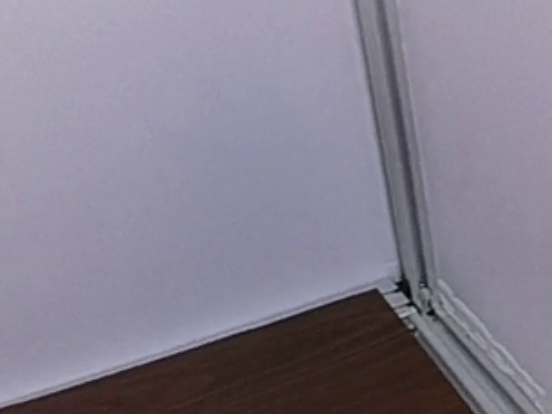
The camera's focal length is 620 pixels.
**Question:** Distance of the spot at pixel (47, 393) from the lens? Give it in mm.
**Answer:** 526 mm.

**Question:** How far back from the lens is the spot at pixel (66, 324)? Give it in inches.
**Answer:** 21.2 in.

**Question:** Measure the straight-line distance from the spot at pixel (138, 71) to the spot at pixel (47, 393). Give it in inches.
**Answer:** 11.7 in.

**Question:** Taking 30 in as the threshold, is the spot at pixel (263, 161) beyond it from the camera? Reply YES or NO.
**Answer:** NO.

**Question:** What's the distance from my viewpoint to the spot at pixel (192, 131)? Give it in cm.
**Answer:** 51.5 cm.

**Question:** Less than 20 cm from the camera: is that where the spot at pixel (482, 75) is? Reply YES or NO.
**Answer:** NO.

